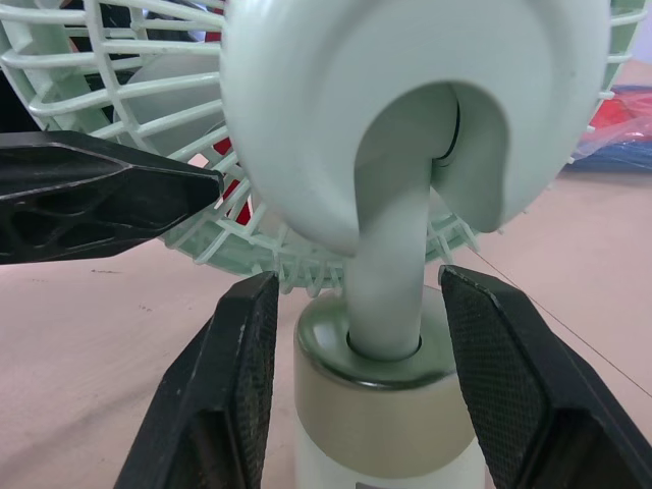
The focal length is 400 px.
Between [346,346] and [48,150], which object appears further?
[346,346]

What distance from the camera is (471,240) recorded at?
0.373 feet

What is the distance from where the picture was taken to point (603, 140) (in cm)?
30.9

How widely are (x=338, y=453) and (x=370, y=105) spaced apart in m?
0.101

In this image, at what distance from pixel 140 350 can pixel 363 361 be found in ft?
0.627

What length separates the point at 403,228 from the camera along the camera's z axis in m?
0.080

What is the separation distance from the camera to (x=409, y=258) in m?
0.086

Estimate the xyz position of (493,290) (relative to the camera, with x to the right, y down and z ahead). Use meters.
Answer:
(0.032, 0.009, 0.078)

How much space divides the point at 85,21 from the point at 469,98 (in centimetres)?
7.0

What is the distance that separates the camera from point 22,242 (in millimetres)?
76

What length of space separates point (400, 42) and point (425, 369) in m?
0.081

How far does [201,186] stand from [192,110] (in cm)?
2.0

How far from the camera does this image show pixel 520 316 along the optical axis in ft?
0.228

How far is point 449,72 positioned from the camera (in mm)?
53

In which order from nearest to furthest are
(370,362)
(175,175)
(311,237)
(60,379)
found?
(311,237), (175,175), (370,362), (60,379)

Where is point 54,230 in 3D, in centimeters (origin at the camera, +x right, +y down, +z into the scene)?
(-5.3, -0.3, 7.7)

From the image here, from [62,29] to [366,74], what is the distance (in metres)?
0.069

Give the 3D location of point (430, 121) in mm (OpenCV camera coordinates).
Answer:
(17, -20, 66)

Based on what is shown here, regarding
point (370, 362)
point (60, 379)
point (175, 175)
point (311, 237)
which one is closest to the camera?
point (311, 237)

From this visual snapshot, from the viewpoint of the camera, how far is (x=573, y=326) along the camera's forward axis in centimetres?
22.9

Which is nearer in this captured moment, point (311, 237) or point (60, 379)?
point (311, 237)

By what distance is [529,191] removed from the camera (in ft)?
0.202

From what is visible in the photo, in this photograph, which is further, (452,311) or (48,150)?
(452,311)
